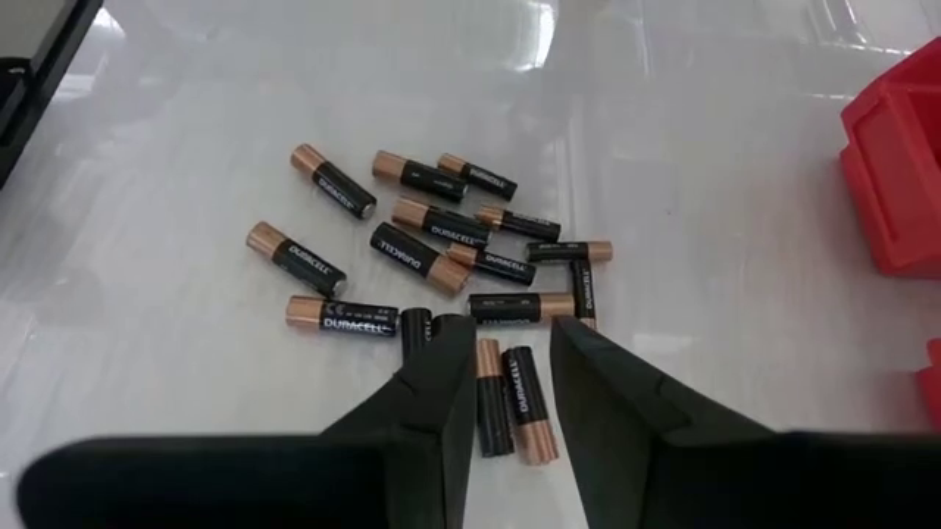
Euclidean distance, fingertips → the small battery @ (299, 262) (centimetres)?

13.7 cm

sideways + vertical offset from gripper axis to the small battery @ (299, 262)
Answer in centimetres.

left by 8.6 cm and down by 2.0 cm

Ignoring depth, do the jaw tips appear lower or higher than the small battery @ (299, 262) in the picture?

lower

